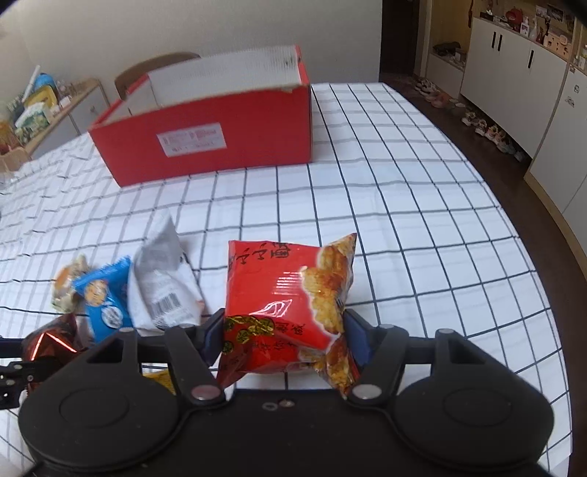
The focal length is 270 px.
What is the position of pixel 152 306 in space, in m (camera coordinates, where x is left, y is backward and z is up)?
(0.104, -0.188, -0.043)

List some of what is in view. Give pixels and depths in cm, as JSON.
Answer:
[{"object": "glossy red crisp bag", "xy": [286, 301], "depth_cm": 11.9}, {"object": "open red cardboard box", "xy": [220, 147], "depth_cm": 29.9}]

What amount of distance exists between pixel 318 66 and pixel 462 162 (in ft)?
3.218

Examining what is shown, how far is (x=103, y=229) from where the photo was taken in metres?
0.296

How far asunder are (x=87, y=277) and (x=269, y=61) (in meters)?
0.416

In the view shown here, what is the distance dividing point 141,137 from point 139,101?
0.163 meters

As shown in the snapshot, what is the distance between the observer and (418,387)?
5.5cm

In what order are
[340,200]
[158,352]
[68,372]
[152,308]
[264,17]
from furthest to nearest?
[264,17]
[340,200]
[152,308]
[158,352]
[68,372]

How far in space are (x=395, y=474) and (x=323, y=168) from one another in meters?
0.319

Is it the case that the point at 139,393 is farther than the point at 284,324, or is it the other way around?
the point at 284,324

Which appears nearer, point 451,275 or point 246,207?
point 451,275

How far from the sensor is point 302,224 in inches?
10.67

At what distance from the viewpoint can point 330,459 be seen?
3.8cm

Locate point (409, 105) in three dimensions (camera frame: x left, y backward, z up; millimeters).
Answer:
(-228, -422, 270)

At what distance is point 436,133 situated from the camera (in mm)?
363

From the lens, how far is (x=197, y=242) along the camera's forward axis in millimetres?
269

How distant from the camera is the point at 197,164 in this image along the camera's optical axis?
320 mm

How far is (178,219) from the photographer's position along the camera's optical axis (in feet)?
0.953
